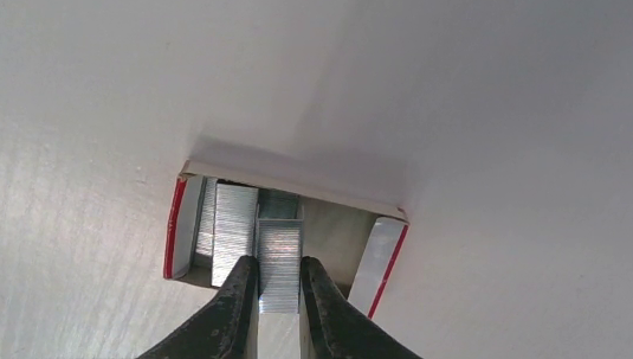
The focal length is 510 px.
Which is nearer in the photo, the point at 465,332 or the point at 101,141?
the point at 101,141

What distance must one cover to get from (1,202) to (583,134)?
0.579 feet

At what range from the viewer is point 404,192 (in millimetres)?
155

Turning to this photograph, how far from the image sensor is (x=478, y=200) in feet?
0.51

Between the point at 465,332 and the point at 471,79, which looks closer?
the point at 471,79

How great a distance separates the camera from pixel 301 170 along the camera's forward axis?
152mm

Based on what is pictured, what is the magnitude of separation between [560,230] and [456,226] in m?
0.03

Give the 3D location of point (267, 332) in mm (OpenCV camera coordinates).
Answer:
(-17, 54, 176)

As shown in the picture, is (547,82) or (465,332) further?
(465,332)

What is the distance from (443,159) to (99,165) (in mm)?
102

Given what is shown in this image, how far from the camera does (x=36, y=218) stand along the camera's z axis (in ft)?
0.52

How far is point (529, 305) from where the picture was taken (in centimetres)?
17.2

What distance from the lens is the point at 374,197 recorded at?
0.511 ft

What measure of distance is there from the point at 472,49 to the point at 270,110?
5.7 centimetres

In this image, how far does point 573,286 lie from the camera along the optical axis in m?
0.17

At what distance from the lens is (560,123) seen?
14.8 cm

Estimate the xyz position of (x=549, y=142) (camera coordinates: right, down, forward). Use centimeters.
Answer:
(6.6, -1.0, 15.0)

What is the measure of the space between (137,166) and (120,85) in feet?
0.08

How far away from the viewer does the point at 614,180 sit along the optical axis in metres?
0.15

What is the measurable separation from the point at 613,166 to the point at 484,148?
0.127 feet

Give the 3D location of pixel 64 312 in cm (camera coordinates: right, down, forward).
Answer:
(-8.9, 4.7, 17.2)
